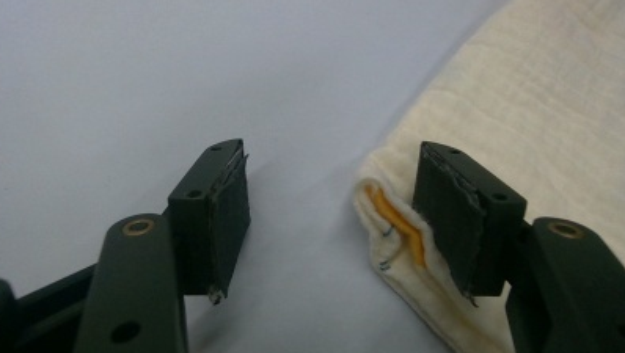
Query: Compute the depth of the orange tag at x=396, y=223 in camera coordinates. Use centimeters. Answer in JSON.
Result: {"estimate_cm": 9.1}
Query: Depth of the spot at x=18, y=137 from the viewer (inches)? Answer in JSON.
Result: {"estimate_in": 4.5}
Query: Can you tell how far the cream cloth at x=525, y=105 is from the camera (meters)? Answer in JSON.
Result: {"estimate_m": 0.139}
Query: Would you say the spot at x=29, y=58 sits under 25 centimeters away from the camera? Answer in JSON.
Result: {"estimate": true}
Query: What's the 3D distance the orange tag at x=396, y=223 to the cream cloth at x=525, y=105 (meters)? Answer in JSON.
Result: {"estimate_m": 0.091}
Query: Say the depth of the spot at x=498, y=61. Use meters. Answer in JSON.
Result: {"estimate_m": 0.151}
